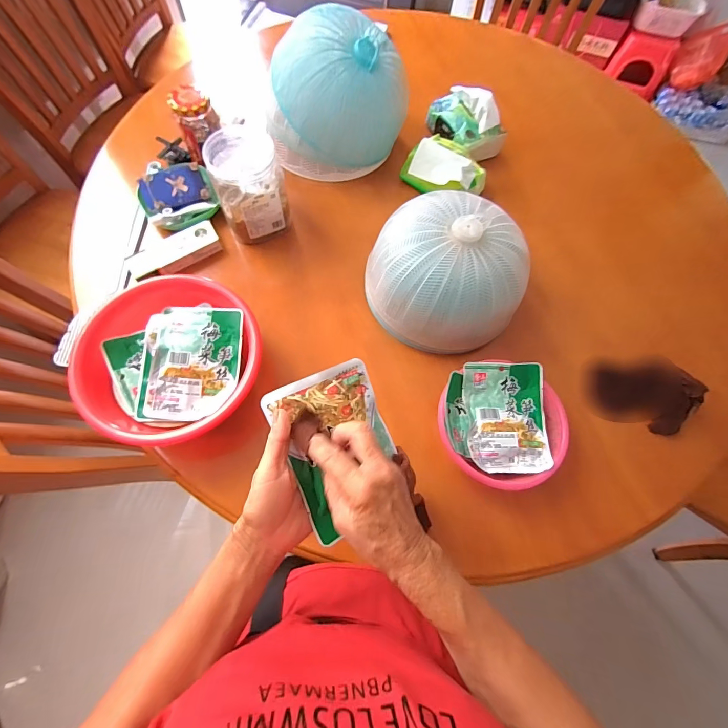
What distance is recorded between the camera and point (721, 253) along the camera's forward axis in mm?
655

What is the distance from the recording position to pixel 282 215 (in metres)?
0.602

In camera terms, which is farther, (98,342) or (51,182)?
(51,182)

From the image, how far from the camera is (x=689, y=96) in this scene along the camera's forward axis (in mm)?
1824

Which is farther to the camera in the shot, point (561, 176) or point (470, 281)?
point (561, 176)

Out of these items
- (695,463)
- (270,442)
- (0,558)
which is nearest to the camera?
(270,442)

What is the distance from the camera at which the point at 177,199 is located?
627mm

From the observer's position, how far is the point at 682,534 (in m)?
1.120

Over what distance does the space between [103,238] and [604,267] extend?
892mm

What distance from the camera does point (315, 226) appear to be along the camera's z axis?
65.0 centimetres

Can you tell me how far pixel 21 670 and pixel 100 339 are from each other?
1.252 metres

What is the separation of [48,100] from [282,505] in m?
1.391

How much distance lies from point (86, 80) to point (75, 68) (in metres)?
0.032

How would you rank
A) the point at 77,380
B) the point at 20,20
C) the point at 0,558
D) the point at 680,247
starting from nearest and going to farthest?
the point at 77,380, the point at 680,247, the point at 20,20, the point at 0,558

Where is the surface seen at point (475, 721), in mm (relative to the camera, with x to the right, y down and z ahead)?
(69, 222, 229)

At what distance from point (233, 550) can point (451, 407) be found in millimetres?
314

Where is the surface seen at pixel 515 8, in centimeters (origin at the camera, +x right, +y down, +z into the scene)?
(49.5, -116.1, 120.5)

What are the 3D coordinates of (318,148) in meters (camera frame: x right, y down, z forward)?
(-0.077, -0.368, 0.628)

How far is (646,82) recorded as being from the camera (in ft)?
5.958

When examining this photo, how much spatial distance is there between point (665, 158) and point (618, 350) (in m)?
0.445

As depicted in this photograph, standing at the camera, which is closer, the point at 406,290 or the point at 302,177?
the point at 406,290

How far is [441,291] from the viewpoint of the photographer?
485mm

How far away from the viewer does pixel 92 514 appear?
1165 mm
